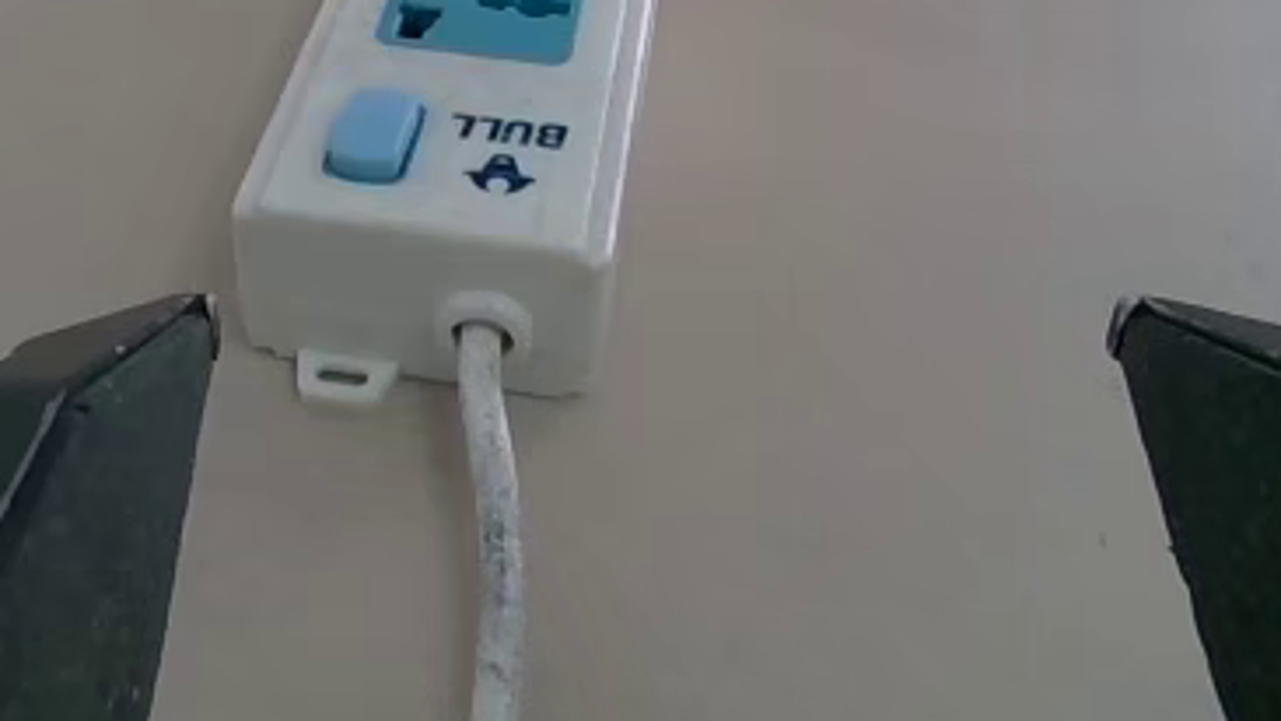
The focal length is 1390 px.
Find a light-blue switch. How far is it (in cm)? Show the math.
Location: (379, 127)
Edges: (334, 126), (416, 146)
Size in the image = sqrt((416 - 334)^2 + (146 - 126)^2) = 84 px
Actual size ≈ 1.2 cm
Depth = focal length * actual size / size in the image = 1390 * 1.2 / 84 = 19.9 cm
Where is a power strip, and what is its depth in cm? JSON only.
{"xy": [435, 183], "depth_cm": 19.9}
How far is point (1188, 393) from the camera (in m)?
0.093
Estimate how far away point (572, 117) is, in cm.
21.1
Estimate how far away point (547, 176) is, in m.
0.202
